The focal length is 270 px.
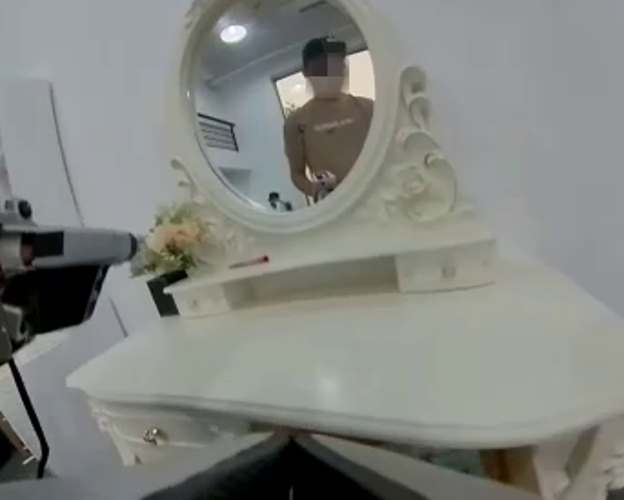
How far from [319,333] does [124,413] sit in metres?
0.38

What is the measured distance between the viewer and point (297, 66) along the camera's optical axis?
60.8cm

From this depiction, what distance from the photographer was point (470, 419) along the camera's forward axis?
195mm

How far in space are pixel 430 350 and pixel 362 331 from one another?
0.11 m

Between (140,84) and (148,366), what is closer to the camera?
(148,366)

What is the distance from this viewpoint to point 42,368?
0.70 meters

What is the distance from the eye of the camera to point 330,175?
63.5 centimetres

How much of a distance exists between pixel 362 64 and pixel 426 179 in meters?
0.28

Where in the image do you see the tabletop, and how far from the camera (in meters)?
(399, 353), 0.323 meters

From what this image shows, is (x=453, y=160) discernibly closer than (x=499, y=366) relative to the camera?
No

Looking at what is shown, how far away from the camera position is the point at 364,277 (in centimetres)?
57.6

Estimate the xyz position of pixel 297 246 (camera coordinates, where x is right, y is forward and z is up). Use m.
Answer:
(-0.034, 0.654, 0.009)

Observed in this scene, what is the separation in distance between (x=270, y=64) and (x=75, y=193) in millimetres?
1005

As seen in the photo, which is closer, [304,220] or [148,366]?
[148,366]

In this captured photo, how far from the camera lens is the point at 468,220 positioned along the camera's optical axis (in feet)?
1.73

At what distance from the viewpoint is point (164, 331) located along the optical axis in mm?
611

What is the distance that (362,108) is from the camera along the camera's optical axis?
0.58m

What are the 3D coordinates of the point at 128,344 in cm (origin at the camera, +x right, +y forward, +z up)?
(-46.8, 58.3, -22.8)
